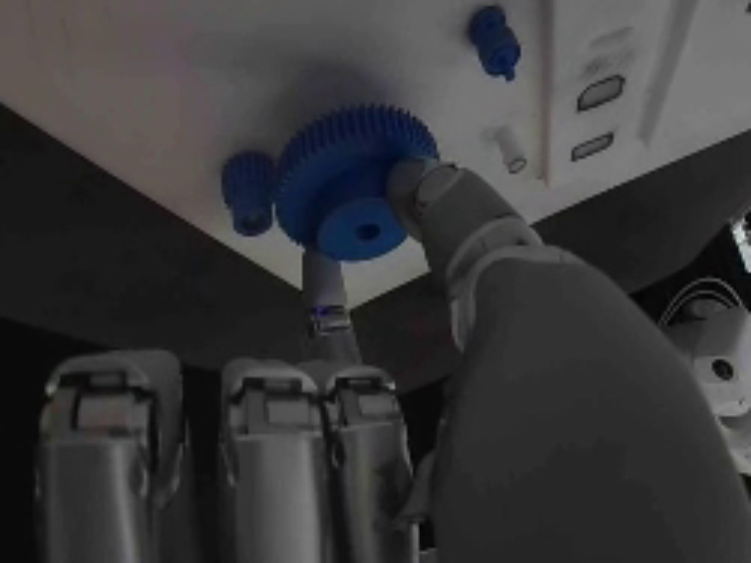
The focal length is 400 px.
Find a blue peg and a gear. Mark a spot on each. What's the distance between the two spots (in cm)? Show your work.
Blue peg: at (492, 40), depth: about 11.9 cm
Gear: at (348, 172), depth: about 13.6 cm
Offset across the image: about 5.8 cm
Depth offset = 13.6 - 11.9 = 1.7 cm
Distance = sqrt(offset across the image^2 + depth offset^2) = sqrt(5.8^2 + 1.7^2) = 6.0 cm
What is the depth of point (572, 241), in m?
0.337
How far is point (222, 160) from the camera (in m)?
0.136
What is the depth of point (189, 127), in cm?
11.8
